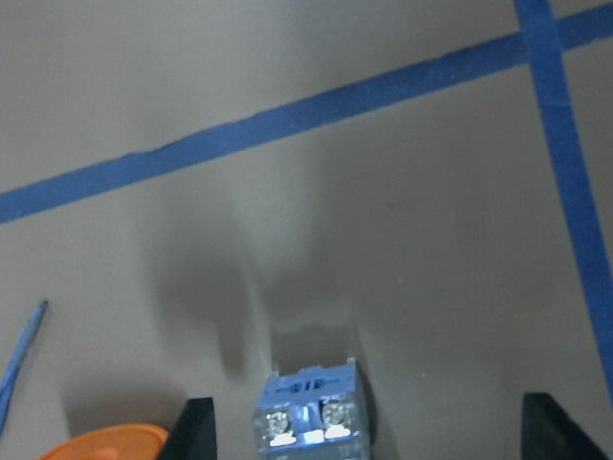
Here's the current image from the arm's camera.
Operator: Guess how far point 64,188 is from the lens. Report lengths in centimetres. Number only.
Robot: 17.4
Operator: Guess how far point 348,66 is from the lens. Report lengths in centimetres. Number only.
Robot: 16.0
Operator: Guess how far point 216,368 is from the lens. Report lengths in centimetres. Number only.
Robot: 17.6
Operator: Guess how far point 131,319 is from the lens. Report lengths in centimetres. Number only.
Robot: 17.7
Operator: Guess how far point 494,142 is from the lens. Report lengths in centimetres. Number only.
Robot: 15.8
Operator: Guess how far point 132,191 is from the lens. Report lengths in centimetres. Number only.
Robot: 17.2
